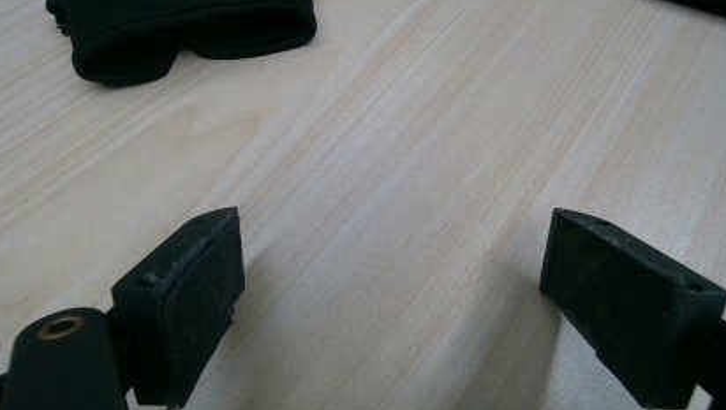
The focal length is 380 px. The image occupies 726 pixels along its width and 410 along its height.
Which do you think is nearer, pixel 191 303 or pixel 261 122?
pixel 191 303

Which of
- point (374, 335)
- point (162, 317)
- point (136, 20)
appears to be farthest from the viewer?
point (136, 20)

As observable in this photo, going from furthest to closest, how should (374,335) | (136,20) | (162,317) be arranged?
(136,20), (374,335), (162,317)

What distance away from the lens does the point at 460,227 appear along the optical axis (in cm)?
11.4

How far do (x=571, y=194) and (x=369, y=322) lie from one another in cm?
7.5

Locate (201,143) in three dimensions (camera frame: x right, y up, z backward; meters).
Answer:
(-0.054, 0.021, -0.126)

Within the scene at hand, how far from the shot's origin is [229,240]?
3.24 inches

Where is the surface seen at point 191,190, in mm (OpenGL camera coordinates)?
(-53, 4, -117)

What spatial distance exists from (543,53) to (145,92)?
151 mm

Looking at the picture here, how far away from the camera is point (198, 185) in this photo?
118 mm

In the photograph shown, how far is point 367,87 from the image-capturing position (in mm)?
139

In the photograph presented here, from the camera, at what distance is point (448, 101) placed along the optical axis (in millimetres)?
136

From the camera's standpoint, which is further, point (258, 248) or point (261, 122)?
point (261, 122)

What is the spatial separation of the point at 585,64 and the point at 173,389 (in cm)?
16.7

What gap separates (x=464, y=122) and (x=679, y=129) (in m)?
0.07

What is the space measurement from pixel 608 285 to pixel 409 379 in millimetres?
50

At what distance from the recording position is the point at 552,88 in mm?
140

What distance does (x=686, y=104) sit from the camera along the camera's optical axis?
5.43 inches

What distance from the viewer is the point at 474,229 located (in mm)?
113

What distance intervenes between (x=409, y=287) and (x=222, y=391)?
54 mm

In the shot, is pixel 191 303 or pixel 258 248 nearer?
pixel 191 303

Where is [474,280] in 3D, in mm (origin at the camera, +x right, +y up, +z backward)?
(31, -21, -106)

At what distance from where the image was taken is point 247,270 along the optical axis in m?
0.11
